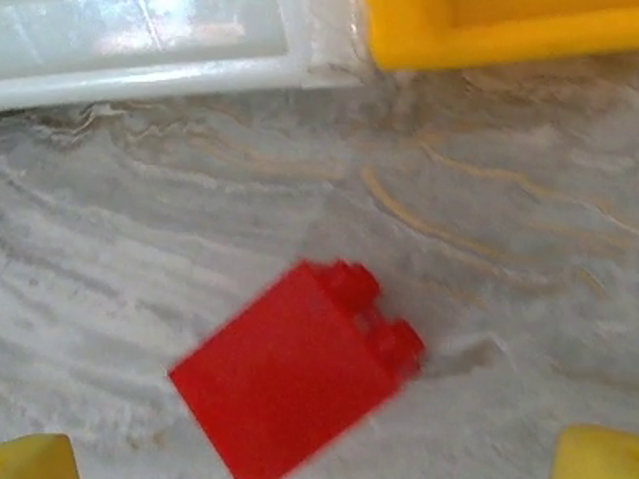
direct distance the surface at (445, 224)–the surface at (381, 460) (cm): 5.7
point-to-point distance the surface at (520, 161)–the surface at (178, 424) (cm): 10.7
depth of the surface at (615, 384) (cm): 13.8
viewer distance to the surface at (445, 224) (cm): 15.0
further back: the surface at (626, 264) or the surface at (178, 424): surface at (178, 424)
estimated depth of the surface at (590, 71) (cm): 14.3
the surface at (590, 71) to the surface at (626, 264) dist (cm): 4.4
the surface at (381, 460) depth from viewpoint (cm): 15.0
